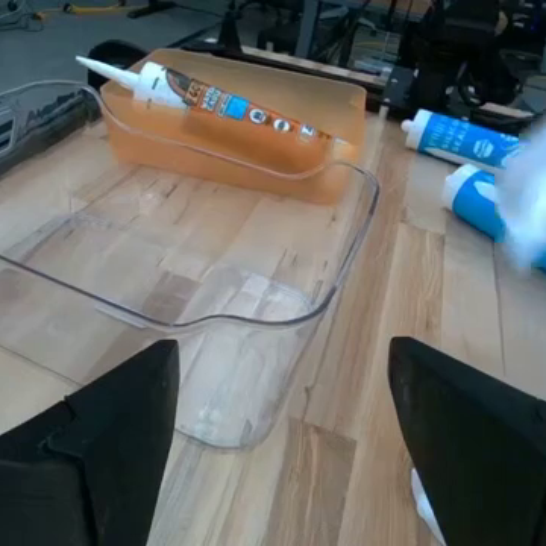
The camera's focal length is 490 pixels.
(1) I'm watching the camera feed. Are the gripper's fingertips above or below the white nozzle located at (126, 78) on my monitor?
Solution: below
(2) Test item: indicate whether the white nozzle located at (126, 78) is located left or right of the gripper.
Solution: left
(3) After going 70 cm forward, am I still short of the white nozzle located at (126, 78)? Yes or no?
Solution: no
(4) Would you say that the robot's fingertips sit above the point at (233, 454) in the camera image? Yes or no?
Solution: yes
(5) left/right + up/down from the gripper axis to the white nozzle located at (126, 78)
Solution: left: 12.6 cm and up: 7.7 cm
